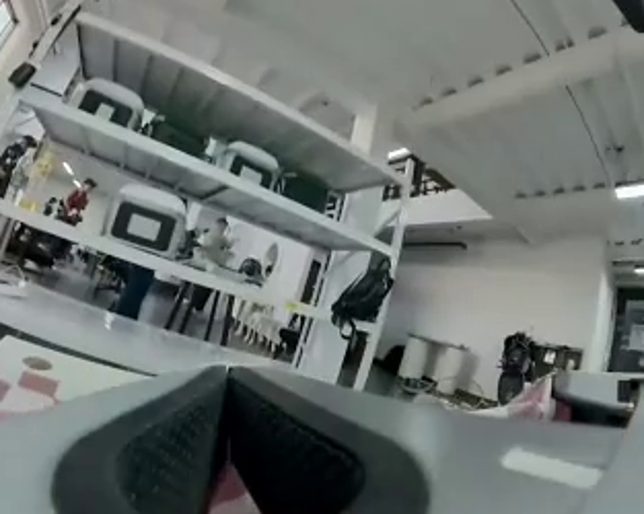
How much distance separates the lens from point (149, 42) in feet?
3.25

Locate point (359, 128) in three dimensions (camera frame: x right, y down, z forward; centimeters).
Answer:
(34.9, -107.1, 256.6)

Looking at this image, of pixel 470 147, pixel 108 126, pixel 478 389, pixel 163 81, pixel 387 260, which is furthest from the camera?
pixel 478 389

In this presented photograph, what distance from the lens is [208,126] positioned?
167.4 cm

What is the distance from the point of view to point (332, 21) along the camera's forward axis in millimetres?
1949

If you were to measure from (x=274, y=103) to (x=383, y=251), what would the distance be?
990 millimetres

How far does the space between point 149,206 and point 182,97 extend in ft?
2.45

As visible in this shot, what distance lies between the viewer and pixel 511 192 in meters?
3.90

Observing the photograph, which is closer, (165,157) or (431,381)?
(165,157)

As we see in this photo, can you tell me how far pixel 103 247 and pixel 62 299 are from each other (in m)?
0.65

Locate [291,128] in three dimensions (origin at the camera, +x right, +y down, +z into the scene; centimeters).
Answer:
(-13.8, -66.8, 154.1)

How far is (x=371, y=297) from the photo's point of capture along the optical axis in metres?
1.65

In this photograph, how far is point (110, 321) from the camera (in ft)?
4.21

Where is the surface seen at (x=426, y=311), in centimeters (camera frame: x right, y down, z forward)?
(186.8, 96.7, 571.4)

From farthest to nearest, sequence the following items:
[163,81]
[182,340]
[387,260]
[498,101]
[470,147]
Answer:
[470,147] → [498,101] → [387,260] → [182,340] → [163,81]

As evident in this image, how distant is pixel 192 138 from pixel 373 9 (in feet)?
5.21

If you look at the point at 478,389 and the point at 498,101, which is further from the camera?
the point at 478,389

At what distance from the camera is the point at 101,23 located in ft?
2.81

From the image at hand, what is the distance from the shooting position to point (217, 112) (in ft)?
4.89

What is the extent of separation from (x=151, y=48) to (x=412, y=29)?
181.1 centimetres

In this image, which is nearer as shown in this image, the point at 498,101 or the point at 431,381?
the point at 498,101

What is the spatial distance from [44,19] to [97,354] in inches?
306.86

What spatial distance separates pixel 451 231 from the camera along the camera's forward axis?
5.47 m
